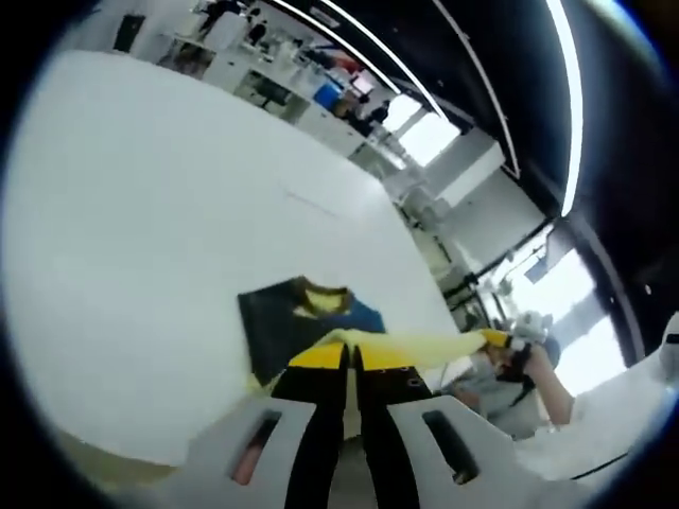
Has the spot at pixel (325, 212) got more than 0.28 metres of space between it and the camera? Yes
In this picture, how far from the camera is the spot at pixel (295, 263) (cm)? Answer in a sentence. The estimated depth of the spot at pixel (295, 263) from the camera is 44.0 centimetres.
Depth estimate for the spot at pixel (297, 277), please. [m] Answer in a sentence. Seen from the camera, the spot at pixel (297, 277) lies at a depth of 0.403 metres.
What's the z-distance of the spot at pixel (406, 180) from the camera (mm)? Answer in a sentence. The spot at pixel (406, 180) has a depth from the camera of 2635 millimetres.
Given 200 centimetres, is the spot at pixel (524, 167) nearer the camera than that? No
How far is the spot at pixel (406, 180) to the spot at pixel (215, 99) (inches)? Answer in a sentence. The straight-line distance between the spot at pixel (406, 180) and the spot at pixel (215, 99) is 93.7 inches.
